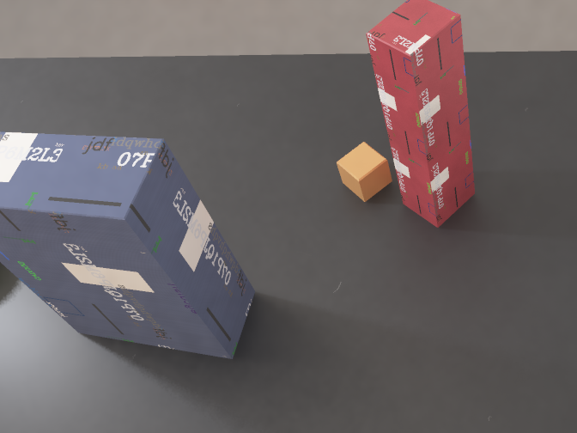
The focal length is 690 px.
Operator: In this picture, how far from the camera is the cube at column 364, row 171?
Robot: Its depth is about 61.0 cm.
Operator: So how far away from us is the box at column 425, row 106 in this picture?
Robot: Around 48.4 cm.
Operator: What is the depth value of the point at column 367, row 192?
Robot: It's about 62.4 cm away.
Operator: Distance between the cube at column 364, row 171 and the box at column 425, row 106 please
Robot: Approximately 13.5 cm.
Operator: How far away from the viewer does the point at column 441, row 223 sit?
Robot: Close to 59.5 cm.
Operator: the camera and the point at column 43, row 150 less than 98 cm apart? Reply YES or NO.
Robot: YES
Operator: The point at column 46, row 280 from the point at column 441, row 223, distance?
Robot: Roughly 32.8 cm.
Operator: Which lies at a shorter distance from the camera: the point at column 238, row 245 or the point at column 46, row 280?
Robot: The closer one is the point at column 46, row 280.
